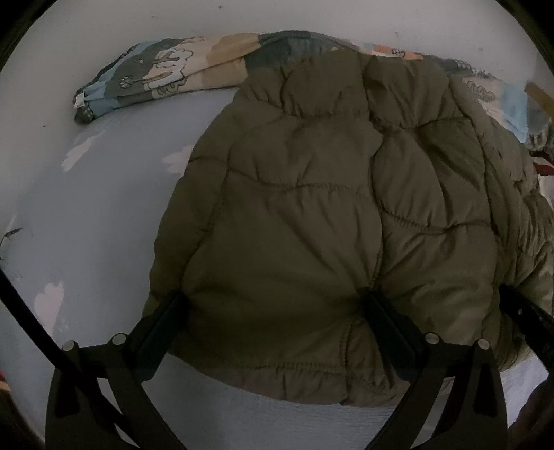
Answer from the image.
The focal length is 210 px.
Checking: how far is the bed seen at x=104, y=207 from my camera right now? Roughly 0.230 meters.
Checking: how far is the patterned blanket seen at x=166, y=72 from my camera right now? Roughly 0.373 meters.
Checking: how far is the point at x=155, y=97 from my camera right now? Roughly 0.423 meters.
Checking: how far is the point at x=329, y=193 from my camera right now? Roughly 0.113 meters.
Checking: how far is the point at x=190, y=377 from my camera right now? Roughly 0.131 meters.
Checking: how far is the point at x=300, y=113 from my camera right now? Roughly 0.158 meters.
